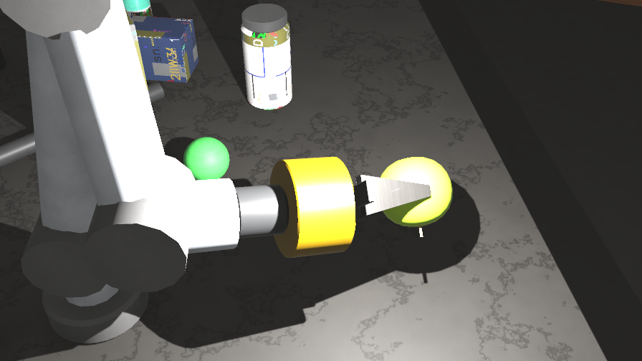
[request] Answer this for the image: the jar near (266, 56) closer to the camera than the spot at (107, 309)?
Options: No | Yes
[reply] No
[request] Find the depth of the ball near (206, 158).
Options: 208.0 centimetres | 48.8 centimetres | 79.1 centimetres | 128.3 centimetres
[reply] 79.1 centimetres
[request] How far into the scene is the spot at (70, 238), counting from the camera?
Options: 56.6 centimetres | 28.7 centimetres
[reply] 56.6 centimetres
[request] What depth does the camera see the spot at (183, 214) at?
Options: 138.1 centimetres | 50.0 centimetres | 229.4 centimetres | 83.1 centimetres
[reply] 50.0 centimetres
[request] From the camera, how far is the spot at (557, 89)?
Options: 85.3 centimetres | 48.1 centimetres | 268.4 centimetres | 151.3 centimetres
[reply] 268.4 centimetres
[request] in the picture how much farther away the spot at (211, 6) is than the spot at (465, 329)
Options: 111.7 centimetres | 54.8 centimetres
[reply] 54.8 centimetres
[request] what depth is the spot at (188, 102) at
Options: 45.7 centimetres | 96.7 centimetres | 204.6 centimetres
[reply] 96.7 centimetres
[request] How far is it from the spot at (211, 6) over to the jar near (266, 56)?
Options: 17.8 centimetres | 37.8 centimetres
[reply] 37.8 centimetres
